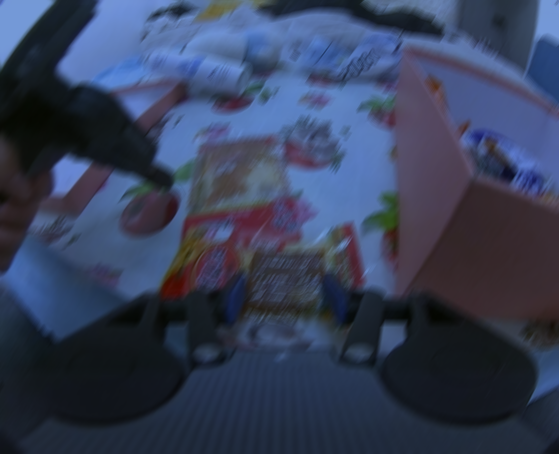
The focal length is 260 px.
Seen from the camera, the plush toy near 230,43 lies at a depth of 406 mm.
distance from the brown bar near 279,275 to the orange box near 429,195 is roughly 102 mm
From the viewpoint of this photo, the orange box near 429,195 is 134 mm away.
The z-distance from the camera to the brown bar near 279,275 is 155 mm.
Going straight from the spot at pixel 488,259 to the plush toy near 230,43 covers 507 mm.
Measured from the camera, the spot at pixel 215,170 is 273 mm away.
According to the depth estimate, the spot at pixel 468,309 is 136 mm from the camera.
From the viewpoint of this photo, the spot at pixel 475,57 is 490 mm away.
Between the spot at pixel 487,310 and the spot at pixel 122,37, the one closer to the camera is the spot at pixel 487,310.
